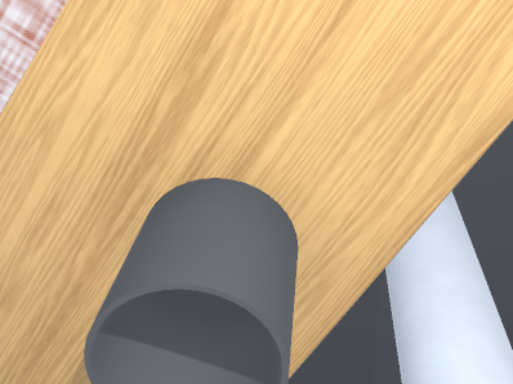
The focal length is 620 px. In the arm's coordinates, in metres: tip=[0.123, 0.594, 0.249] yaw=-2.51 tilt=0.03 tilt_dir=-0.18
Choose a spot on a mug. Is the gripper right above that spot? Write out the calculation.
Mug: at (199, 335)
Where the gripper would land: (303, 22)
Offset right in the picture ≈ -0.061 m
Offset up in the picture ≈ -0.173 m
Picture right, in the arm's axes = (cos(yaw), sin(yaw)) = (cos(-2.51), sin(-2.51)) = (-0.807, -0.590)
Picture up, in the arm's axes = (-sin(yaw), cos(yaw)) = (0.590, -0.807)
Move = offset right × picture right + offset up × picture up = -0.061 × (-0.807, -0.590) + (-0.173) × (0.590, -0.807) = (-0.053, 0.176) m
Target = tip + move = (0.123, 0.594) + (-0.053, 0.176) = (0.070, 0.770) m
Distance to move = √((-0.053)² + 0.176²) = 0.184 m
Lined up (within 0.02 m)? 0.184 ≥ 0.02, so no
